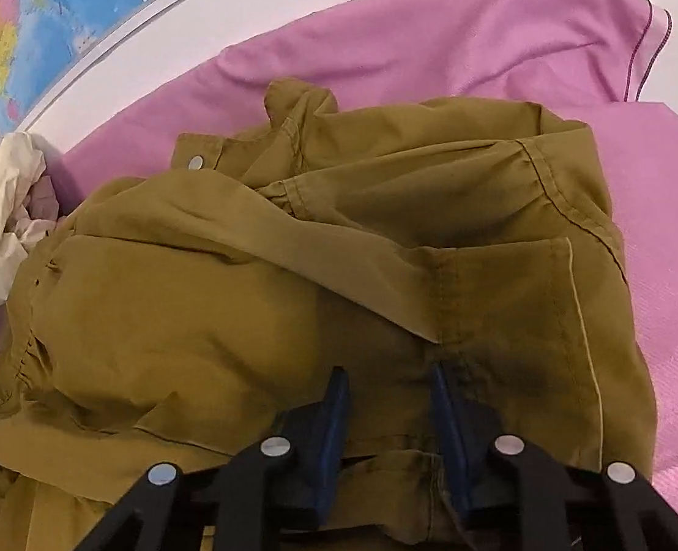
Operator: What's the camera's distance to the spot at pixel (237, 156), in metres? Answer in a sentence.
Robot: The spot at pixel (237, 156) appears at a camera distance of 0.220 m.
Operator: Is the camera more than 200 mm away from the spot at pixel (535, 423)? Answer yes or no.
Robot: no
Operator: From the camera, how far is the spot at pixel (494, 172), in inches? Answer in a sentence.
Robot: The spot at pixel (494, 172) lies at roughly 5.4 in from the camera.
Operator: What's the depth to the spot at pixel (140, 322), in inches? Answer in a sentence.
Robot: The spot at pixel (140, 322) lies at roughly 5.0 in from the camera.
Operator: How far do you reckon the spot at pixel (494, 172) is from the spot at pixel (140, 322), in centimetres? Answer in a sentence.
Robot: Taking depth into account, the spot at pixel (494, 172) and the spot at pixel (140, 322) are 14.9 cm apart.
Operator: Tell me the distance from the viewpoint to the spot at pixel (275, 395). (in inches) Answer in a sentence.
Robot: From the viewpoint of this photo, the spot at pixel (275, 395) is 4.5 in away.
